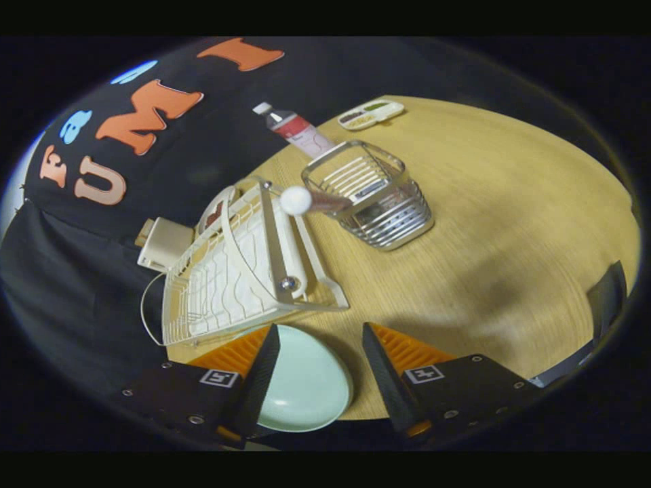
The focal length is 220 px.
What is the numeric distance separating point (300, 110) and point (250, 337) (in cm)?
73.0

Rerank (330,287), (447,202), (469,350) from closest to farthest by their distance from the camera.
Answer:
1. (469,350)
2. (447,202)
3. (330,287)

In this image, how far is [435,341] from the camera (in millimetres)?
148

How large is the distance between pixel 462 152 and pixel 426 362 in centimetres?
24.7

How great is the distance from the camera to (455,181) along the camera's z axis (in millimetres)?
195

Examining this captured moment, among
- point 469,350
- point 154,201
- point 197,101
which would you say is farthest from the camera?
point 154,201

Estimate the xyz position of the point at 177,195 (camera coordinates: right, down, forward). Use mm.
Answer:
(-591, -233, 733)

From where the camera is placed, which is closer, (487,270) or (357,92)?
(487,270)

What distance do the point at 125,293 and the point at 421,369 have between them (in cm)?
129.2

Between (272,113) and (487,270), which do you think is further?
(272,113)

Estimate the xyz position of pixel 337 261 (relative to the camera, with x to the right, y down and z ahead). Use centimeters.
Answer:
(1.3, 2.2, 24.5)

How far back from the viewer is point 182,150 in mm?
595

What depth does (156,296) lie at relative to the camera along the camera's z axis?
92.1 centimetres

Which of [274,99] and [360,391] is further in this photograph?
[274,99]

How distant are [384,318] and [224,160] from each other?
77.3 cm

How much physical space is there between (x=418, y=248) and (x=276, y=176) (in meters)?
0.36

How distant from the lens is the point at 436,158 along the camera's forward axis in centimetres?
22.2

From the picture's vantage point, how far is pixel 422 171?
0.23 metres

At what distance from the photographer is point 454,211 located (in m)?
0.18

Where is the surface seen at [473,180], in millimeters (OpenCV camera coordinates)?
(151, -75, 181)

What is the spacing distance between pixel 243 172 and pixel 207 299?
0.56 m

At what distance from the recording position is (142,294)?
853 millimetres

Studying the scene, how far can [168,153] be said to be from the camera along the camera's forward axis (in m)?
0.58
